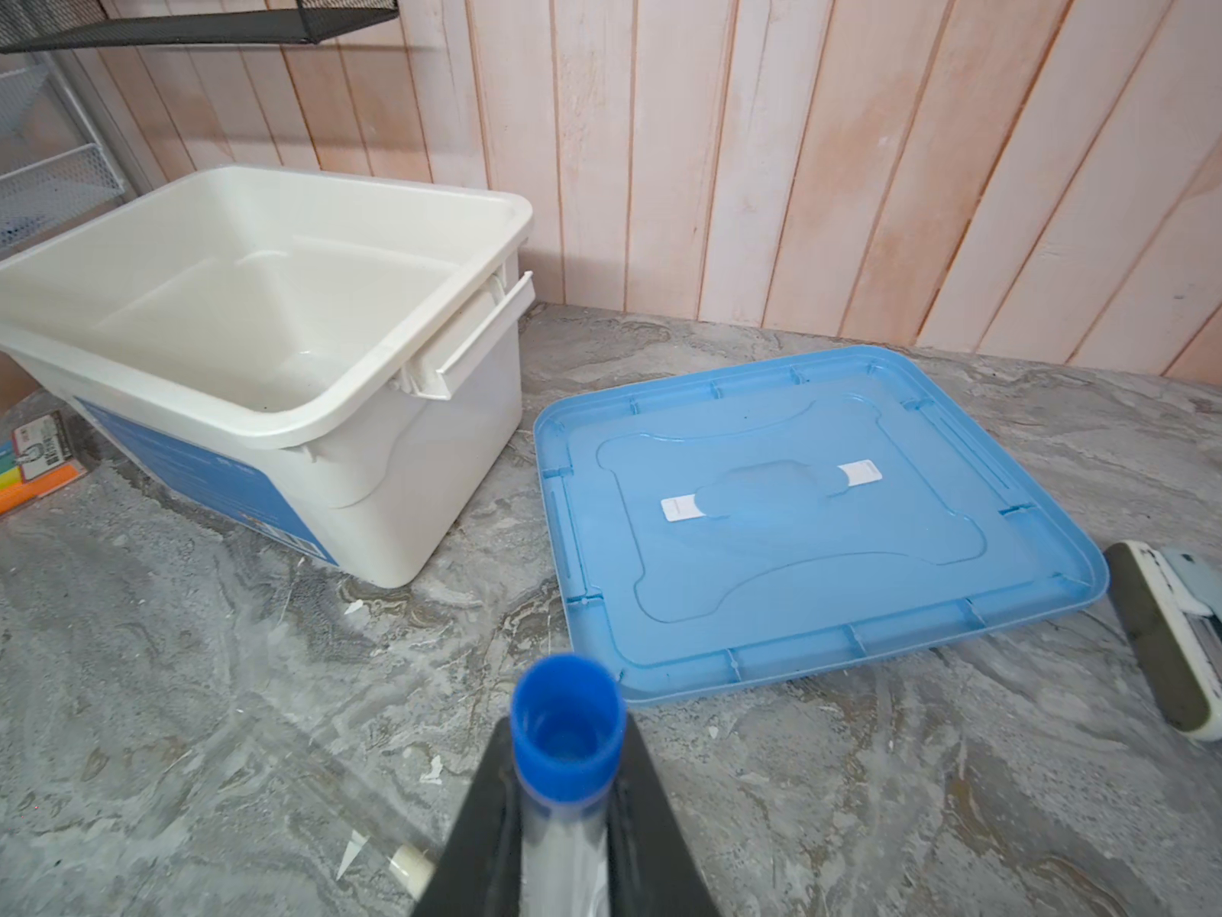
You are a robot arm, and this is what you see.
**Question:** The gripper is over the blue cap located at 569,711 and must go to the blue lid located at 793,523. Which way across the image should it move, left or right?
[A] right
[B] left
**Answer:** A

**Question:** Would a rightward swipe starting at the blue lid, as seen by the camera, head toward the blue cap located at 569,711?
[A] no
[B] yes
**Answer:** A

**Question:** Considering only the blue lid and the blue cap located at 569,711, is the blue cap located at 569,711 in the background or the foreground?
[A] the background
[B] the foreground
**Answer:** B

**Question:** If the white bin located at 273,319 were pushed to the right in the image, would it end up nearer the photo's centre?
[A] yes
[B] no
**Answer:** A

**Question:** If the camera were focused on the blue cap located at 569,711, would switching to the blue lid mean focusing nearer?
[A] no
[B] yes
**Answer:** A

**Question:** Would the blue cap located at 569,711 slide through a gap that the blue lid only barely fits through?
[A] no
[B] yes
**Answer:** B

